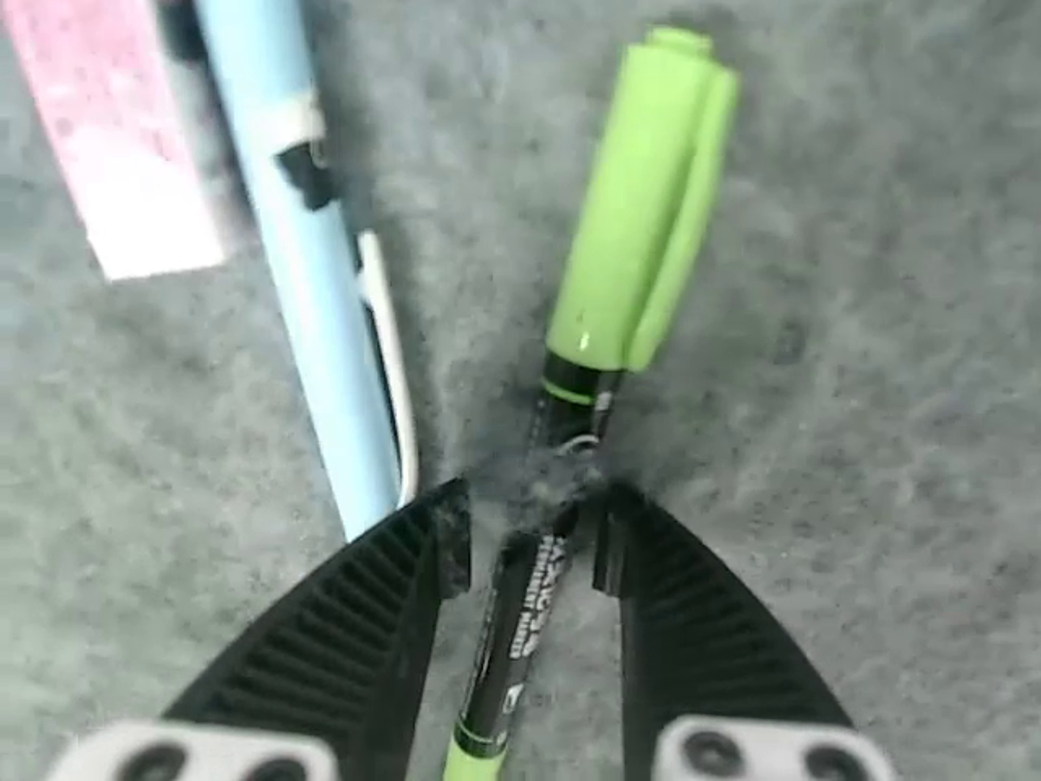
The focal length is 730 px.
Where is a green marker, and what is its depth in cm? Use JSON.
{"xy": [625, 230], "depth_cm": 9.7}
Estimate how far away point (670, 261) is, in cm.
10.0
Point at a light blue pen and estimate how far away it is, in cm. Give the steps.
Location: (317, 259)
Endpoints: (270, 271), (378, 240)
Apparent span = sqrt((378 - 270)^2 + (271 - 240)^2) = 112 px
Physical span ≈ 1.5 cm
Depth = focal length * physical span / apparent span = 730 * 1.5 / 112 = 9.8 cm
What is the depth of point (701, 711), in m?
0.083
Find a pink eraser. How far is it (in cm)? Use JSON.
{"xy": [113, 140], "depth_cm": 8.6}
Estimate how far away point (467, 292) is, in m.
0.107
